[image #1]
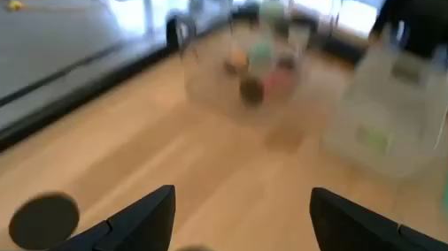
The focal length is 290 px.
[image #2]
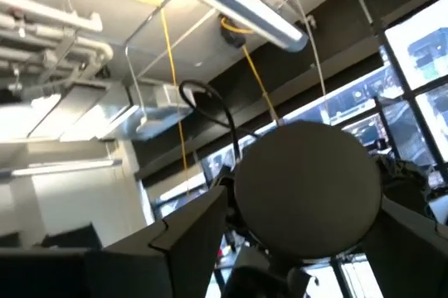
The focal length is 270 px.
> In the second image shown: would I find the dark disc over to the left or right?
right
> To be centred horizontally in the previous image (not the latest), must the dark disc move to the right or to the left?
right
